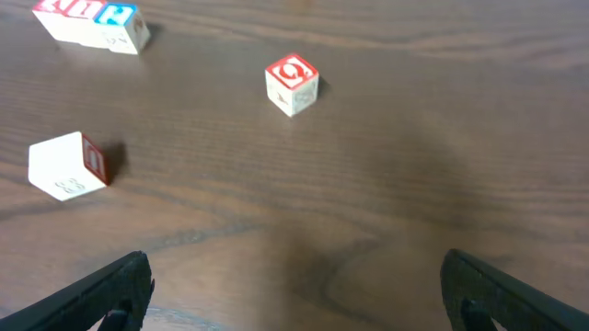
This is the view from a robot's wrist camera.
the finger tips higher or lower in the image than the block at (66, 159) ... lower
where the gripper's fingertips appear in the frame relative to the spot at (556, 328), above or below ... above
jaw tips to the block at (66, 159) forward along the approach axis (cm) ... 9.9
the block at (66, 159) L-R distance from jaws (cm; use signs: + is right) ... -14.3
